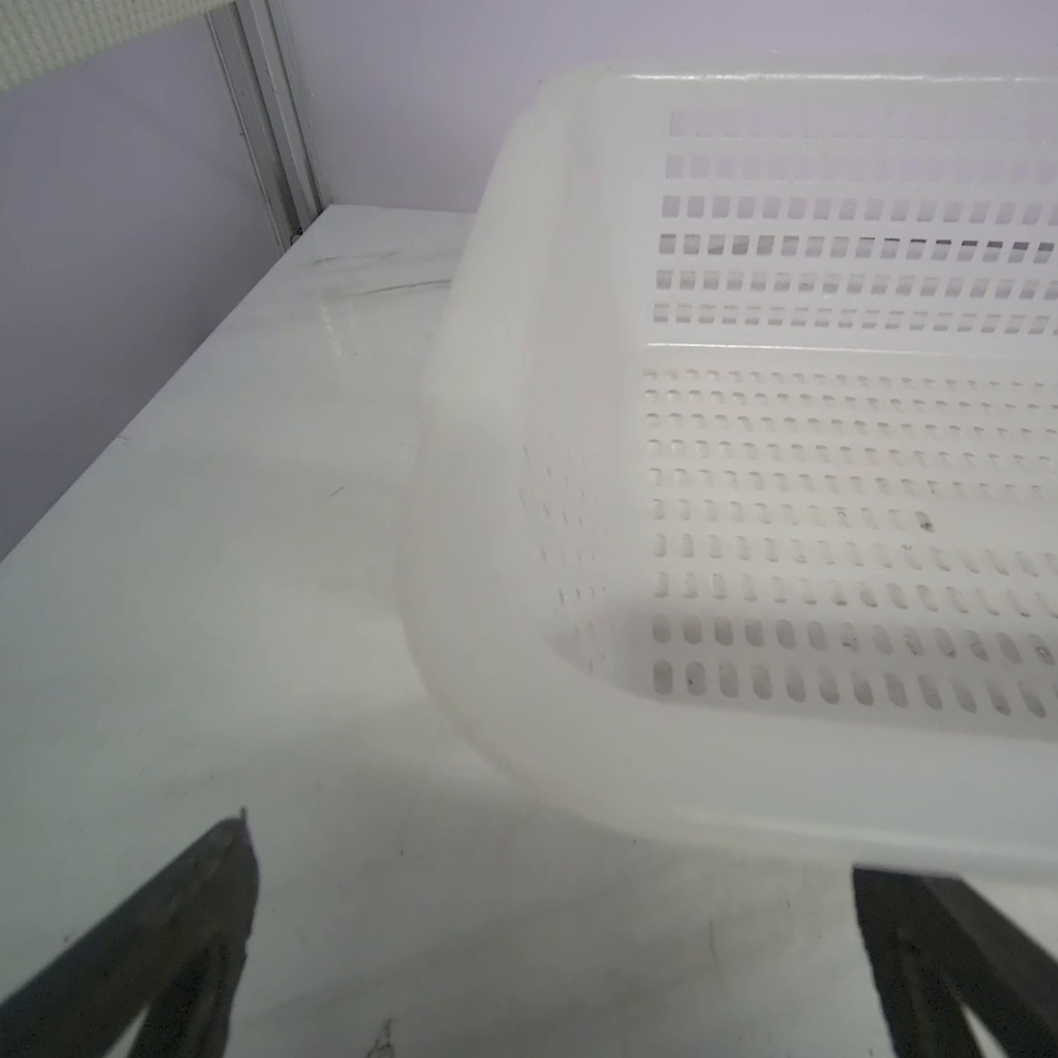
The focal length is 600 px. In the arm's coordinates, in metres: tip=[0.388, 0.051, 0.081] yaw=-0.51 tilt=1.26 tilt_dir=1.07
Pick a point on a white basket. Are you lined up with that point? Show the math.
White basket: pixel (913, 538)
Where the gripper would land if it went straight down: (558, 962)
Offset right in the picture ≈ 0.126 m
Offset up in the picture ≈ 0.114 m
Picture right, in the arm's axes = (cos(yaw), sin(yaw)) = (cos(-0.51), sin(-0.51)) = (0.873, -0.488)
Picture up, in the arm's axes = (-sin(yaw), cos(yaw)) = (0.488, 0.873)
Move = offset right × picture right + offset up × picture up = 0.126 × (0.873, -0.488) + 0.114 × (0.488, 0.873) = (0.166, 0.038) m
Goal = tip + move = (0.388, 0.051) + (0.166, 0.038) = (0.554, 0.089) m
Length of the move = √(0.166² + 0.038²) = 0.170 m
Lined up (within 0.02 m)? 0.170 ≥ 0.02, so no
